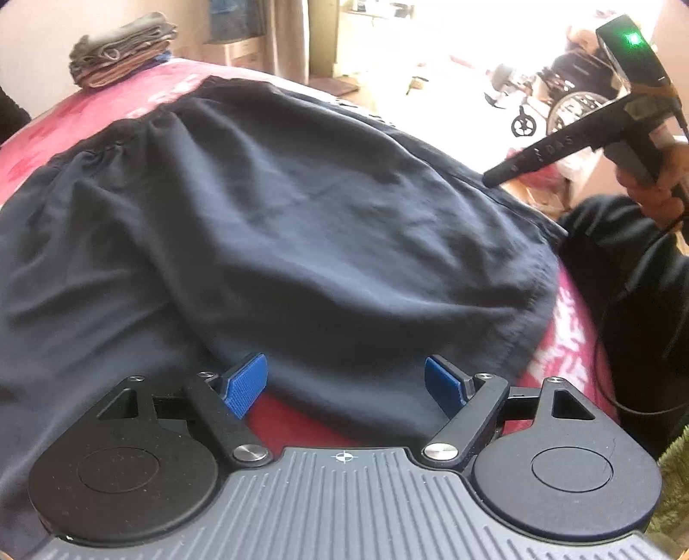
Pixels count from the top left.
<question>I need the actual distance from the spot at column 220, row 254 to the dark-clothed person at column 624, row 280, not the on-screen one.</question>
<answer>13.0 in</answer>
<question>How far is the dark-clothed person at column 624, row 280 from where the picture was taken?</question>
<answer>8.1 in</answer>
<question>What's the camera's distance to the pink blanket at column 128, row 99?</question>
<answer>16.6 in</answer>
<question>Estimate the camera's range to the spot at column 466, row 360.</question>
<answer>7.4 in</answer>
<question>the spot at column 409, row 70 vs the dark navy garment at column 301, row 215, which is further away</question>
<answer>the spot at column 409, row 70</answer>
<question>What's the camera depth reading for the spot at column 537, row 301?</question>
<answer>8.5 in</answer>
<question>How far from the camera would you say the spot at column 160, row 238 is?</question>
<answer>8.5 in</answer>
